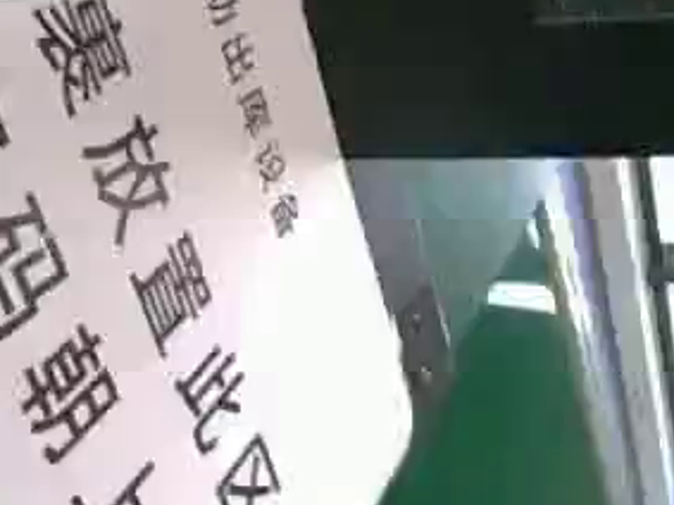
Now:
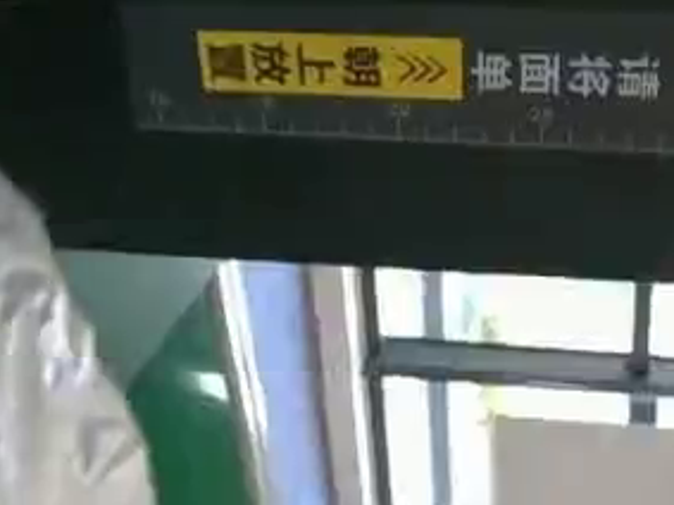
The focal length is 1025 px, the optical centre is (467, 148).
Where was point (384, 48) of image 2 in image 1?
out of view
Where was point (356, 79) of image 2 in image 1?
out of view
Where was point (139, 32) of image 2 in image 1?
out of view
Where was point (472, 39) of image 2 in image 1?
out of view
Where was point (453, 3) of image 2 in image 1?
out of view
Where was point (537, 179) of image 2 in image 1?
out of view
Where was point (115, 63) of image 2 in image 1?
out of view
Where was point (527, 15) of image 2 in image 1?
out of view
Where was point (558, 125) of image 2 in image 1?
out of view
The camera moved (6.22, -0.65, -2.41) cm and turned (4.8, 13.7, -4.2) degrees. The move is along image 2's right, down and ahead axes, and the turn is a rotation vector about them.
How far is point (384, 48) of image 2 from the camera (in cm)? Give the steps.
Same point in image 1: out of view, so can't triangulate
Depth ≈ 34.2 cm
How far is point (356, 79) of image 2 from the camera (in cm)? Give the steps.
Same point in image 1: out of view, so can't triangulate
Depth ≈ 34.7 cm
